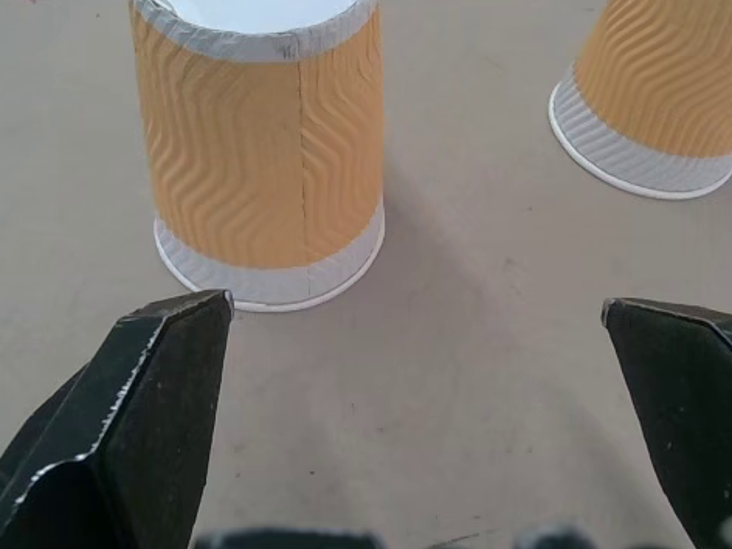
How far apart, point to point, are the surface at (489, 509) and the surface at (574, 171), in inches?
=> About 5.3 inches, straight-line.
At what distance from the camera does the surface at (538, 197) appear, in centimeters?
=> About 22.6 centimeters from the camera.
